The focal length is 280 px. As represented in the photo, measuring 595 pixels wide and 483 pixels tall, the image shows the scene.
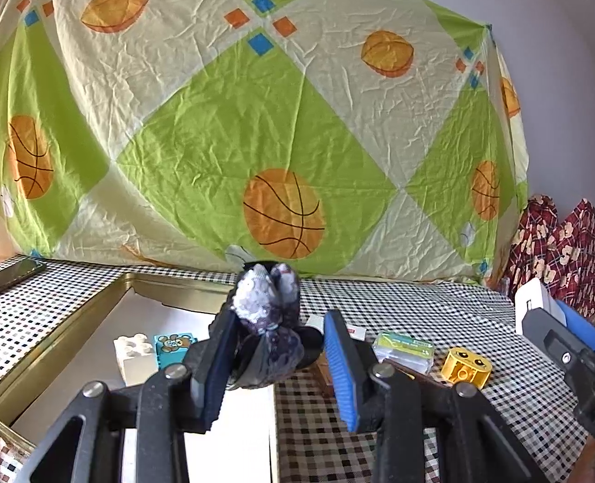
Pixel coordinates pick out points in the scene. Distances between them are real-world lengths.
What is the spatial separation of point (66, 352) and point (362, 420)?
0.864 feet

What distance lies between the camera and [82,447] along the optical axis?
0.037m

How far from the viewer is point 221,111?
0.417 metres

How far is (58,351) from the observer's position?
0.167 metres

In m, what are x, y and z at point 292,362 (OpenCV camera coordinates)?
(-0.001, 0.050, 0.110)

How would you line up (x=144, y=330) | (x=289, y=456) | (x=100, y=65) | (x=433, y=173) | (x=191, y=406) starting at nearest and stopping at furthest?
(x=191, y=406)
(x=289, y=456)
(x=144, y=330)
(x=100, y=65)
(x=433, y=173)

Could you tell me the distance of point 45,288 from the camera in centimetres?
30.1

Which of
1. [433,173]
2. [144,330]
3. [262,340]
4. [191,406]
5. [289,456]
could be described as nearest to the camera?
[191,406]

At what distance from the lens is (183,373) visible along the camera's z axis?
73mm

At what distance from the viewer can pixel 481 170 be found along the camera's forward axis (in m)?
0.606

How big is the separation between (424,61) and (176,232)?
2.137 feet

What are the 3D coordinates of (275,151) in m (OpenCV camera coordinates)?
(-0.036, -0.153, 0.460)

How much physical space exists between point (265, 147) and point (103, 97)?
0.306 metres

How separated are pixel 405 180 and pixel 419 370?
39.1cm

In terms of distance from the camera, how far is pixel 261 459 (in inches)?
5.97

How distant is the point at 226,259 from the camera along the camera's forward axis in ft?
1.667

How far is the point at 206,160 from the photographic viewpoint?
432 millimetres

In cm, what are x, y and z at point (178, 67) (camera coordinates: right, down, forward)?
(-19.5, -29.4, 37.7)

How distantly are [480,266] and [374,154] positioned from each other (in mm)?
448

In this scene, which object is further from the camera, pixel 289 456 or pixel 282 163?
pixel 282 163

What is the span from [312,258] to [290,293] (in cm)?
41.5

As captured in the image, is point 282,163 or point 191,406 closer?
point 191,406

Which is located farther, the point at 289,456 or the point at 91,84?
the point at 91,84
